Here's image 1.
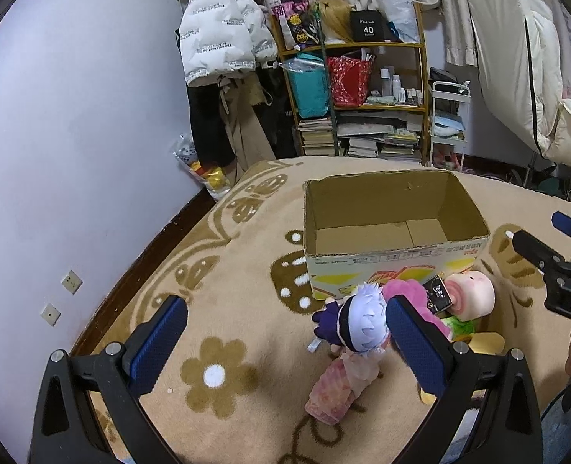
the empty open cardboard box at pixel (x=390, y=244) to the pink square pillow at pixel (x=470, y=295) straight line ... 17 centimeters
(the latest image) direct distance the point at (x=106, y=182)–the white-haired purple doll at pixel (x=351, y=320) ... 114 centimeters
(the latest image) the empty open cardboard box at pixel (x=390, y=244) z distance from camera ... 37 centimeters
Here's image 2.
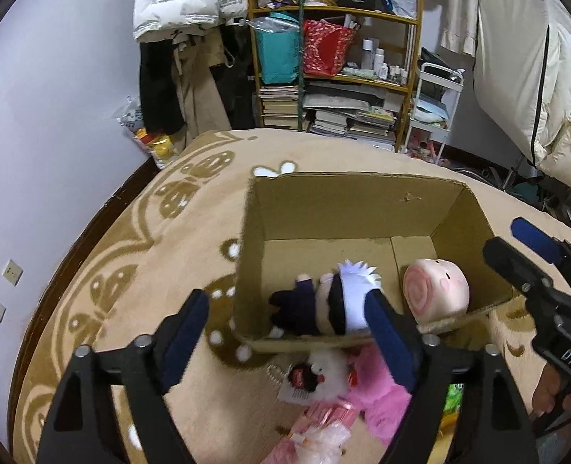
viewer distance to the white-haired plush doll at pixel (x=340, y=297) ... 21 centimeters
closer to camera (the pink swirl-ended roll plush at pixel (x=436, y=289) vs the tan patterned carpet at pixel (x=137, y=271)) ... The pink swirl-ended roll plush
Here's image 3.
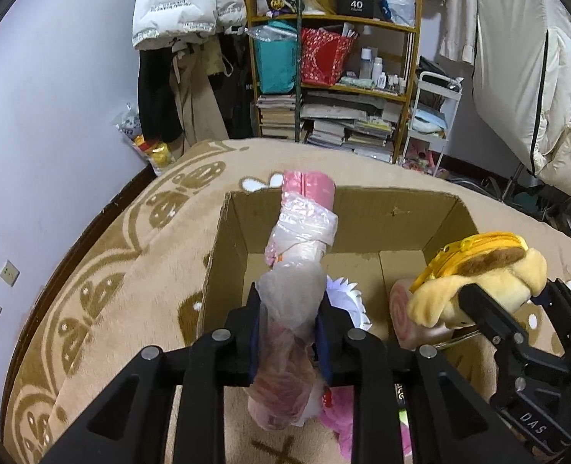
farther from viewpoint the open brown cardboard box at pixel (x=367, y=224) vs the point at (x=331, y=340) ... The open brown cardboard box at pixel (x=367, y=224)
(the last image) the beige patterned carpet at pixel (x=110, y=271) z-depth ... 30 centimeters
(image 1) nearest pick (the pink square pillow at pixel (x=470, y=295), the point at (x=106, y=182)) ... The pink square pillow at pixel (x=470, y=295)
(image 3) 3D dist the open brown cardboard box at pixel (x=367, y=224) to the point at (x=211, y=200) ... 25 centimeters
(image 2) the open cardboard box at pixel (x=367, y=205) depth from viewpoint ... 25 centimeters
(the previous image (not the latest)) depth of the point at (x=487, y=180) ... 100 centimeters
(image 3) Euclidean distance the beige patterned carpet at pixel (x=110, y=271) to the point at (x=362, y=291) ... 37 centimeters
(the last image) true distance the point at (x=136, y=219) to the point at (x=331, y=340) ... 42 centimeters
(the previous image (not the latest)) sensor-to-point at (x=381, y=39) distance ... 78 centimeters
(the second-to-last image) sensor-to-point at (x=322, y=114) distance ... 99 centimeters
